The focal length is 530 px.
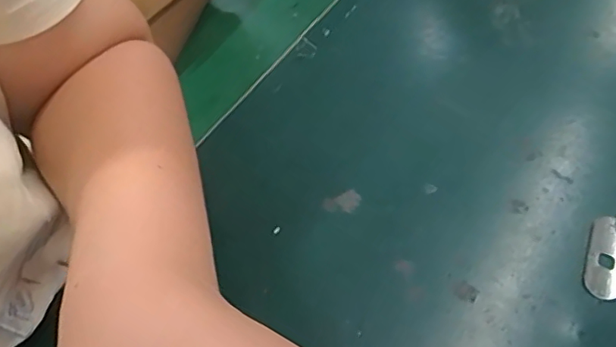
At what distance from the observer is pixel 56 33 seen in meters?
0.25

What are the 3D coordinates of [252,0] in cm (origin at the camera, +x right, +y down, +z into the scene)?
(-16.0, -50.4, 155.9)

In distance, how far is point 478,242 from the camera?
285 mm

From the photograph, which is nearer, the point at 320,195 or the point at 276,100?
the point at 320,195

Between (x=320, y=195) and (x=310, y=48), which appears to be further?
(x=310, y=48)

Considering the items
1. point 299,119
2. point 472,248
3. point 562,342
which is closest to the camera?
point 562,342

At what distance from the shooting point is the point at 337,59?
38.8 centimetres

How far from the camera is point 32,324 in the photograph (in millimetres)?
253

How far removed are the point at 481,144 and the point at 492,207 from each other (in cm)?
4.8

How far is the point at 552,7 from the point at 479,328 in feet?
0.88

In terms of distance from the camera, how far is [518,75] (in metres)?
0.36

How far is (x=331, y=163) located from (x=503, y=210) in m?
0.10

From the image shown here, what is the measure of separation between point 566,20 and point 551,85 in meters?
0.07

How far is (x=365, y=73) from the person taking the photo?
1.252 ft

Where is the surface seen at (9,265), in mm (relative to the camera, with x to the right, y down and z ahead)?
(-116, 36, 213)

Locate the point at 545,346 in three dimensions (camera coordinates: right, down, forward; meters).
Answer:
(0.112, 0.081, 0.247)

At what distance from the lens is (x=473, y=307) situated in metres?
0.26

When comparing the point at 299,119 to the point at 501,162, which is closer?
the point at 501,162

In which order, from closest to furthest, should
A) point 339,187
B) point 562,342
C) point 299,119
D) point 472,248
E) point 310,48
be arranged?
point 562,342, point 472,248, point 339,187, point 299,119, point 310,48

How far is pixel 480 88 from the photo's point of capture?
0.36 m

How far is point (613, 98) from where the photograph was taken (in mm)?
340

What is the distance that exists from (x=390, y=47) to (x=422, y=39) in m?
0.03
